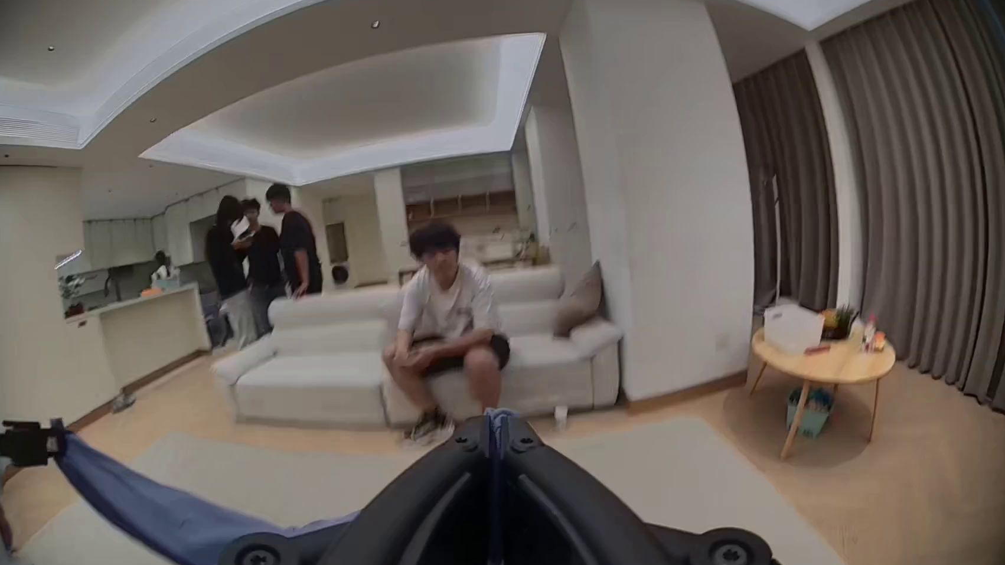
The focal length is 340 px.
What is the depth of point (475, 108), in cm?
406.7
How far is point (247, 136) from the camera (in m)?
3.255
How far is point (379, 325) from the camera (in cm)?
227.9
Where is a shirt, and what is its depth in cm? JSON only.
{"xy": [450, 313], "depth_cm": 164.2}
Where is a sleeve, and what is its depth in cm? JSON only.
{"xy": [485, 316], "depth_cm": 153.2}
